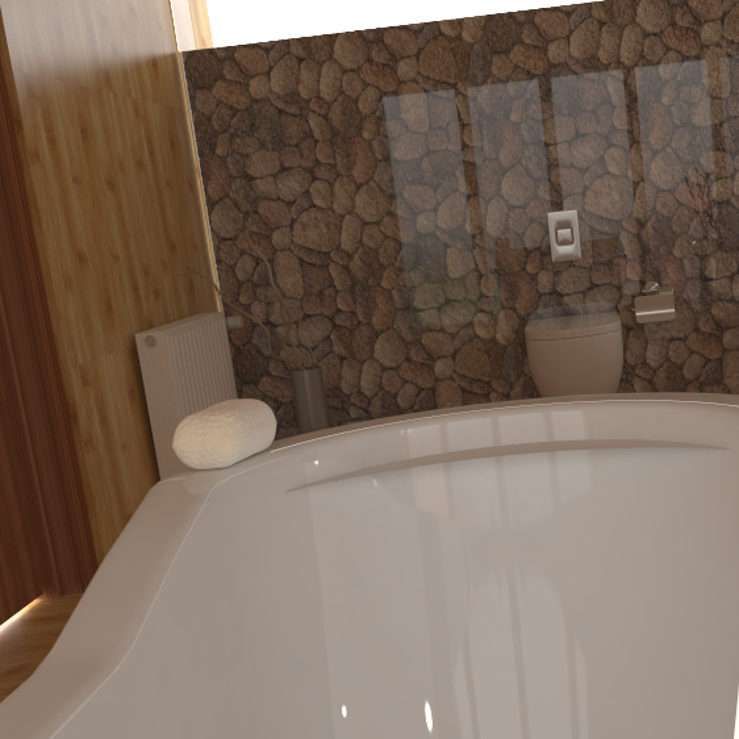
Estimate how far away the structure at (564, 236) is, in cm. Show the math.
Endpoints: (562, 210), (568, 261)
True size ≈ 20.5 cm
Apparent size = √((568 - 562)² + (261 - 210)²) = 51 px
Focal length ≈ 1170 px
Distance from the camera = focal length · true size / apparent size = 1170 · 20.5 / 51 = 470.3 cm
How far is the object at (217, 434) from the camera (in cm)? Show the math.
Endpoints: (176, 455), (273, 412)
True size ≈ 14.0 cm
Apparent size = √((273 - 176)² + (455 - 412)²) = 106 px
Distance from the camera = focal length · true size / apparent size = 1170 · 14.0 / 106 = 154.5 cm
